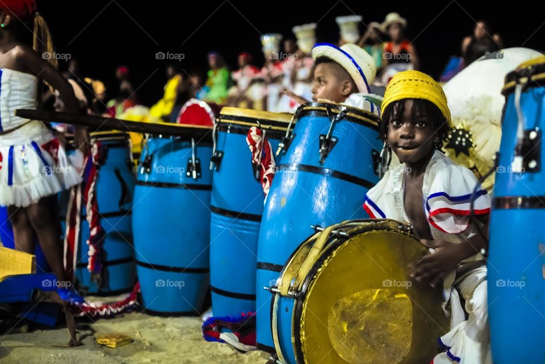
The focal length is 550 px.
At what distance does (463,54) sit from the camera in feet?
16.1

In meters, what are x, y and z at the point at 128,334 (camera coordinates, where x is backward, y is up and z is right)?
(-2.90, -0.80, -0.76)

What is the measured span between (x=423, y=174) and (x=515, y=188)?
0.66m

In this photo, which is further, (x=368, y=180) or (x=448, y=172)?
(x=368, y=180)

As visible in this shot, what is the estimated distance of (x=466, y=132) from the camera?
9.97 ft

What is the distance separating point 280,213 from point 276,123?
61cm

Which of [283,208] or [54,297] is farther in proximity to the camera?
[54,297]

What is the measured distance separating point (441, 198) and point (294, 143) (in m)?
0.83

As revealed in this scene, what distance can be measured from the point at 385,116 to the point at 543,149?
0.79m

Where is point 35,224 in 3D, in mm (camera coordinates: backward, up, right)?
(-3166, -243, -1362)

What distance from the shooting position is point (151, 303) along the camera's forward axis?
330cm

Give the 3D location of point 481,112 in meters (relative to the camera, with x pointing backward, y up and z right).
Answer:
(-3.06, 0.38, 1.16)

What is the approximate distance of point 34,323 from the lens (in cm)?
295

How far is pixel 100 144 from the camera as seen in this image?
3582mm

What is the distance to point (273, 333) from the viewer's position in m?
1.92

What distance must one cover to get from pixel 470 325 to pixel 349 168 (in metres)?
0.89

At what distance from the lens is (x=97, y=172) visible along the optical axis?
359 centimetres

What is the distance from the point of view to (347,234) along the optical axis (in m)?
1.83

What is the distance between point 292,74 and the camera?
7035mm

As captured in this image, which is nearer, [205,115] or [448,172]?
[448,172]

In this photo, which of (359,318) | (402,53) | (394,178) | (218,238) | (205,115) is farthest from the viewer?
(402,53)

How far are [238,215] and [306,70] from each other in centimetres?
421

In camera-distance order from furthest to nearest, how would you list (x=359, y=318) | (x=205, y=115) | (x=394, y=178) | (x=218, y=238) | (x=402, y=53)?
(x=402, y=53) → (x=205, y=115) → (x=218, y=238) → (x=394, y=178) → (x=359, y=318)
